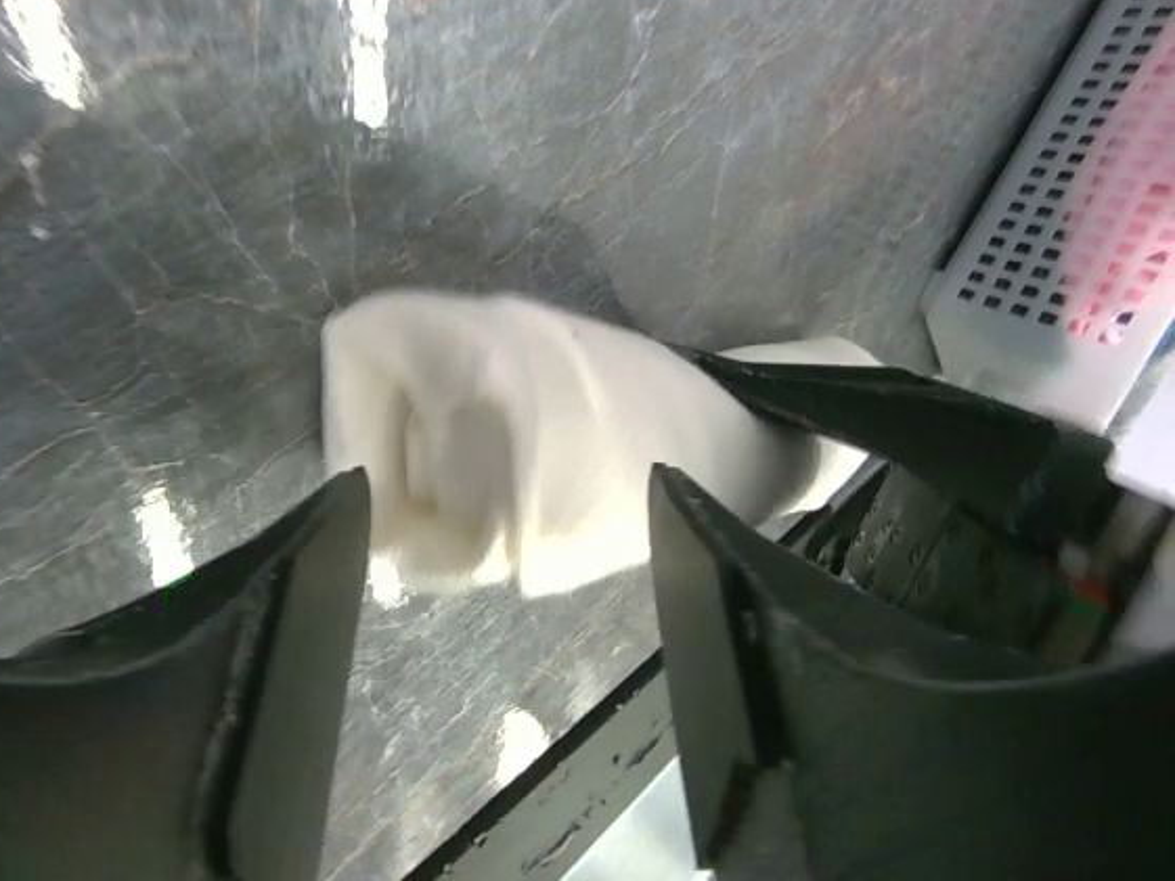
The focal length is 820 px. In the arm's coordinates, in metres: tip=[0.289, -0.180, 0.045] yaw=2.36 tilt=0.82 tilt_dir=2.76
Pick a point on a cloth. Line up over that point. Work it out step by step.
Cloth: pixel (507, 421)
Spot straight below the gripper: (463, 454)
Error right in the picture ~ 0.007 m
Error up in the picture ~ 0.006 m
Picture right, in the arm's axes = (cos(yaw), sin(yaw)) = (cos(2.36), sin(2.36)) = (-0.710, 0.704)
Picture up, in the arm's axes = (-sin(yaw), cos(yaw)) = (-0.704, -0.710)
Move = error right * picture right + error up * picture up = 0.007 * (-0.710, 0.704) + 0.006 * (-0.704, -0.710) = (-0.009, 0.001) m
Goal = tip + move = (0.289, -0.180) + (-0.009, 0.001) = (0.280, -0.179) m
Distance to move = sqrt((-0.009)**2 + 0.001**2) = 0.009 m
Already lined up (within 0.02 m)? 0.009 < 0.02, so yes
